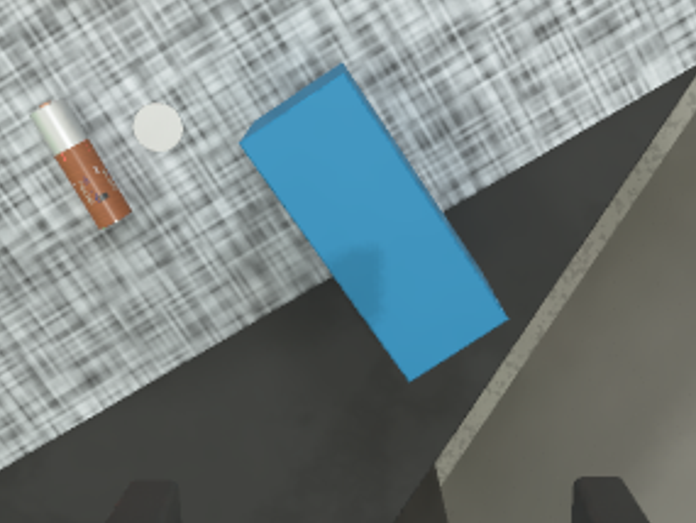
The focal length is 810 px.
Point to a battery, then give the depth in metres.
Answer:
[81,162], 0.398 metres

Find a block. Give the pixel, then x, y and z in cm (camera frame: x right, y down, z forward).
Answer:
(372, 223), at (1.1, -1.8, 35.3)

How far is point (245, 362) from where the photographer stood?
452mm

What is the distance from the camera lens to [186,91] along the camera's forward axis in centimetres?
40.5

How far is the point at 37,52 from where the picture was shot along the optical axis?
398mm

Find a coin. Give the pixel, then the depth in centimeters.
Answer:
[157,128], 40.9 centimeters

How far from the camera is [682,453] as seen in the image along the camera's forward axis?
2.402 ft
